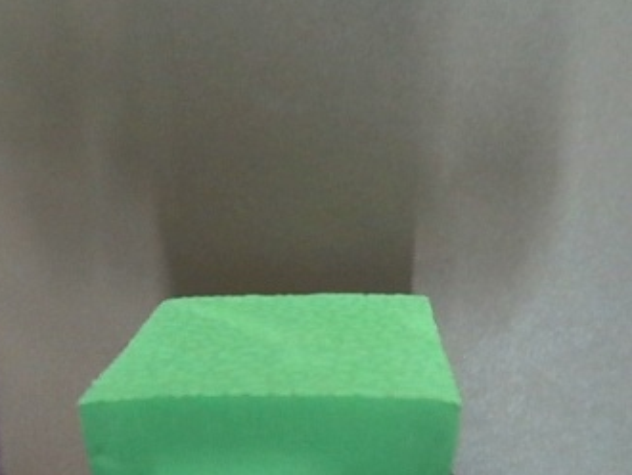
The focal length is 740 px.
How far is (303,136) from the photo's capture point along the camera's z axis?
0.606ft

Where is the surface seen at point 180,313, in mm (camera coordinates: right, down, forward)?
(-28, 15, 153)

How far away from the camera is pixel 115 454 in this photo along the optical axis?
11.7 cm

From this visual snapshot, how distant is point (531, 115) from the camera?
17.6 cm

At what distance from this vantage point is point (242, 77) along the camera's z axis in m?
0.18

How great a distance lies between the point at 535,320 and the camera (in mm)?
188

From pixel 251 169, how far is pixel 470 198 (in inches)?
2.17

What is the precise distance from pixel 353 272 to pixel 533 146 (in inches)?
2.15

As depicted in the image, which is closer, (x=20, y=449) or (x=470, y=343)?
(x=470, y=343)

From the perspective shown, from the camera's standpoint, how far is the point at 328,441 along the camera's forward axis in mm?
113

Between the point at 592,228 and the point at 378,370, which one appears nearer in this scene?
the point at 378,370

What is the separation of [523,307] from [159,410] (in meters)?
0.11

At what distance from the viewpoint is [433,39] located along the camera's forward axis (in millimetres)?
175

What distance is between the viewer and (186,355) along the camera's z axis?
13.0 centimetres

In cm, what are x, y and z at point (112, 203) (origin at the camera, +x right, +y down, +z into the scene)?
(-5.3, -0.9, 19.6)

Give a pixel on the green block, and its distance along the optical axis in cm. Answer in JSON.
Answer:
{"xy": [270, 472], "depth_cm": 11.5}
